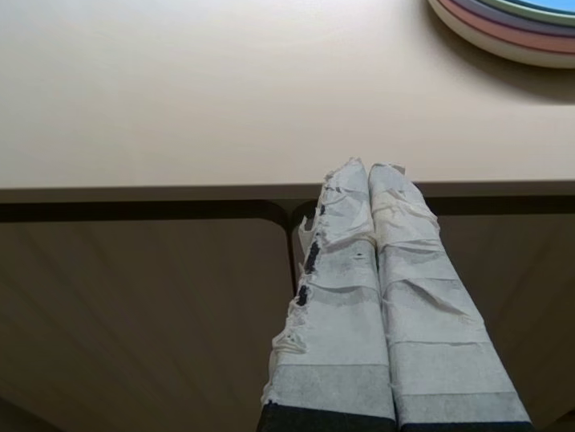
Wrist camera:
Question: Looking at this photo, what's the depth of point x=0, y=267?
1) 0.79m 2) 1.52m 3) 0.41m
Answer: 3

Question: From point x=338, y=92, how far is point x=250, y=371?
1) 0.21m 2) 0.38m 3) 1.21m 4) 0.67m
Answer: 2

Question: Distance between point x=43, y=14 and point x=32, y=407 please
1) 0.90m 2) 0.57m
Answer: 2

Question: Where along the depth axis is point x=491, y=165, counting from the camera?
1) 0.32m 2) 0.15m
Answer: 1

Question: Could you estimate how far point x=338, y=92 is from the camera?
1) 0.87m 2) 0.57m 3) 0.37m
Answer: 3

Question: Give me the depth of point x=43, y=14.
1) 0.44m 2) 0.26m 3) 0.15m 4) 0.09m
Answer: 1

